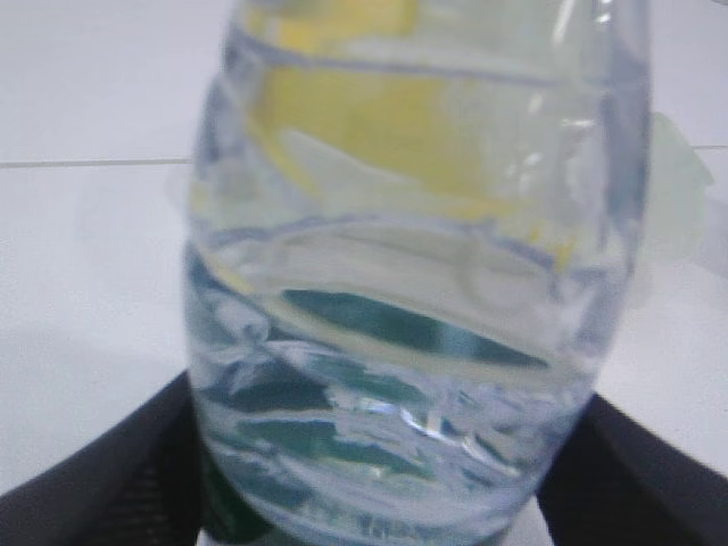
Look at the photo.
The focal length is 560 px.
### Which sits in front relative to the camera, the spot at x=581, y=428 or the spot at x=188, y=19?
the spot at x=581, y=428

### The spot at x=593, y=350 vs the spot at x=692, y=515: is the first one nearer the camera?
no

### Need to know the nearer one: the spot at x=27, y=495 or the spot at x=652, y=198.
the spot at x=27, y=495

### Estimate depth: the spot at x=673, y=451.
3.3 inches

### How far is the spot at x=581, y=428 located from the spot at x=673, y=451?
0.5 inches

